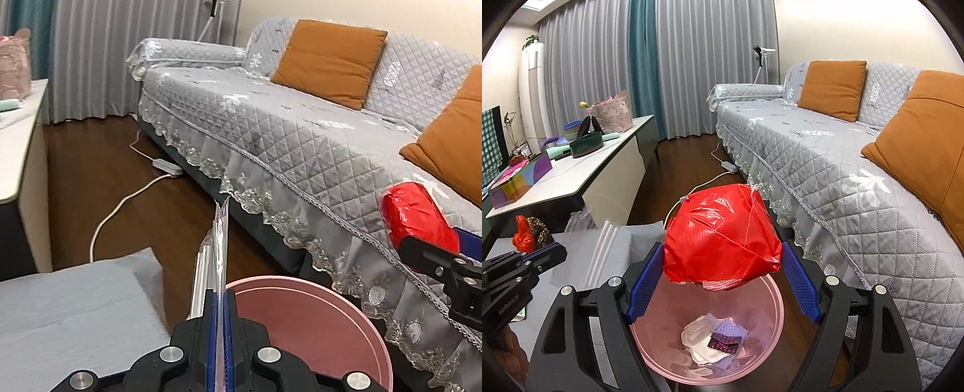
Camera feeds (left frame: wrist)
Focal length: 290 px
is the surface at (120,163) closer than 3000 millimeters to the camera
Yes

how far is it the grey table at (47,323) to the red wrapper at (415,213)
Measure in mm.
About 322 millimeters

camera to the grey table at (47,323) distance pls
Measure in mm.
About 206 millimeters

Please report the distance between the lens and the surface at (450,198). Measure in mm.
About 395 millimeters

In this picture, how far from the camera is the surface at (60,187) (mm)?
About 1011 millimeters

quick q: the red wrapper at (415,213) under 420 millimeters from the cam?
Yes

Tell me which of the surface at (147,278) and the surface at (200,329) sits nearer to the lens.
The surface at (200,329)

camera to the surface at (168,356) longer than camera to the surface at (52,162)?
No

